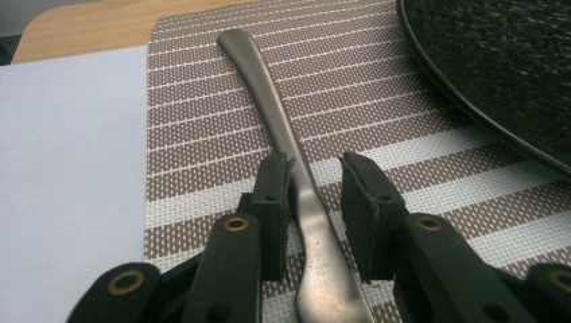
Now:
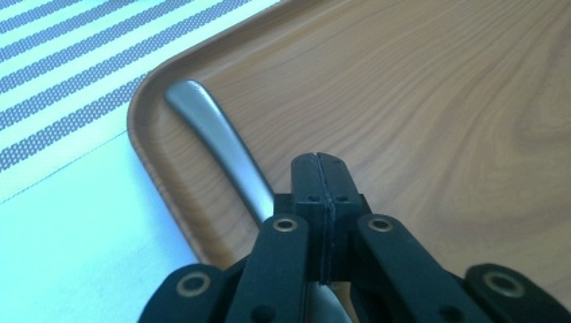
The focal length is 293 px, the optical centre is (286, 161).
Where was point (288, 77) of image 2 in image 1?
out of view
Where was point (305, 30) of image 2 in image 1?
out of view
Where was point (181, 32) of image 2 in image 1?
out of view
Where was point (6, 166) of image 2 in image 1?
out of view
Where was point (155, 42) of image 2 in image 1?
out of view
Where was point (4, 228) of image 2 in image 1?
out of view
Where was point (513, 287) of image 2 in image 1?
on the gripper
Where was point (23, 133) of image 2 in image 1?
out of view
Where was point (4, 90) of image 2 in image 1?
out of view
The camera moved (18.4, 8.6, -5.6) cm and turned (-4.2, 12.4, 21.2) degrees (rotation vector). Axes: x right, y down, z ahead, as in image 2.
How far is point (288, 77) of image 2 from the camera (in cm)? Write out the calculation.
Match in image 1: out of view, so can't triangulate
Depth ≈ 14.1 cm
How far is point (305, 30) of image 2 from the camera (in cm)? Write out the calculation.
Match in image 1: out of view, so can't triangulate
Depth ≈ 15.6 cm
